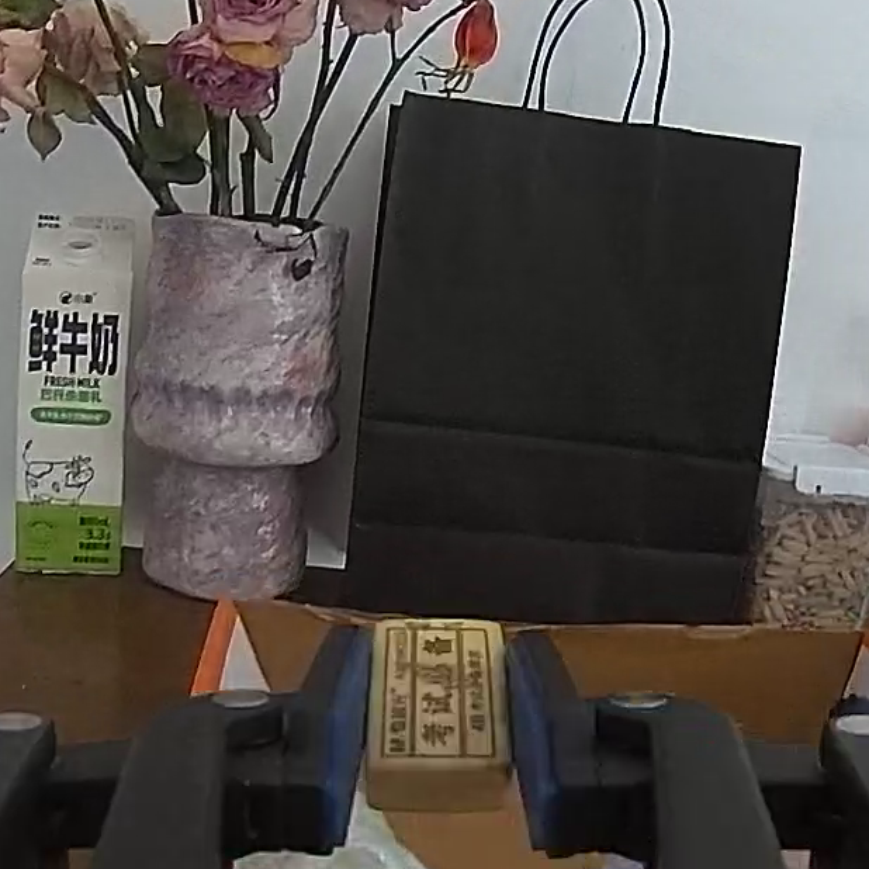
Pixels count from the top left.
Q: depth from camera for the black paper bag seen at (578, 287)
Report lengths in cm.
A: About 64.6 centimeters
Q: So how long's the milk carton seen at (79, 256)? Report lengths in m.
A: About 0.236 meters
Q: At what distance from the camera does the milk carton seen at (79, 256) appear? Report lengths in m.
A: About 0.644 meters
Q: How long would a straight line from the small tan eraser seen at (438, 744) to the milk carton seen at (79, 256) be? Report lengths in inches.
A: About 23.1 inches
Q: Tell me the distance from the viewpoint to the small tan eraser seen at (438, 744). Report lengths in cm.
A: About 12.2 centimeters
